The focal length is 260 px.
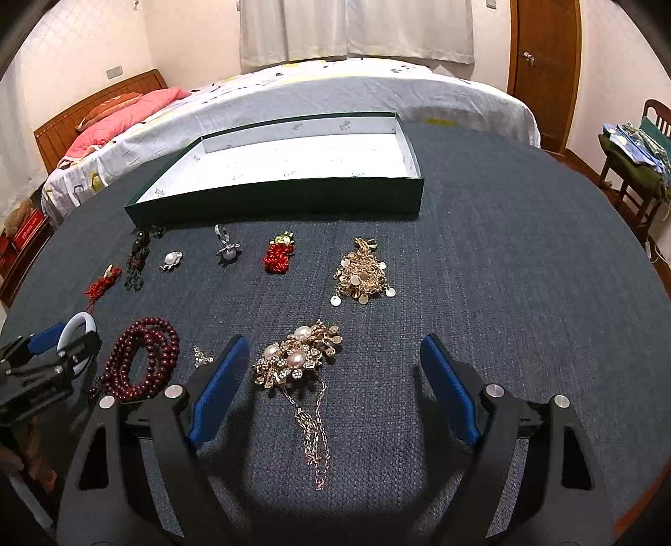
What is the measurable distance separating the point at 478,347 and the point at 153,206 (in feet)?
1.039

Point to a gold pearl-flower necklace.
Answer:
(300, 356)

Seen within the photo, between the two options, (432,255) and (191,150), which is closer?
(432,255)

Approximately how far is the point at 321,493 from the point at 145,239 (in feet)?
0.911

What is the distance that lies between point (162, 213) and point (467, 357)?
0.997 ft

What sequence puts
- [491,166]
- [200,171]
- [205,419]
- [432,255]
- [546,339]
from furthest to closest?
[200,171] > [491,166] > [432,255] > [546,339] > [205,419]

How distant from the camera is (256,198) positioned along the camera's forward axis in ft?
0.695

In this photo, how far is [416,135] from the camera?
0.376 m

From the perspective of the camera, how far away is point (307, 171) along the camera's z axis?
278 millimetres

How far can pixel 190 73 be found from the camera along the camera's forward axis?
4.647 ft

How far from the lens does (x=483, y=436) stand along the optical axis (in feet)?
0.162

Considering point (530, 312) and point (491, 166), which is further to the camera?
point (491, 166)

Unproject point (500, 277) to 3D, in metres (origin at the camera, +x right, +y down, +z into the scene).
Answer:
(0.120, 0.005, 0.161)

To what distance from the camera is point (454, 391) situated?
7.1cm

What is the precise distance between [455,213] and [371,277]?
11.2 centimetres

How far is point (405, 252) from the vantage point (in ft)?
0.603

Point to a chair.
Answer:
[618,158]

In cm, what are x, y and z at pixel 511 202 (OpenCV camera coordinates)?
(18.8, -7.3, 22.3)

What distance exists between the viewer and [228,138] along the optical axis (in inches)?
14.36
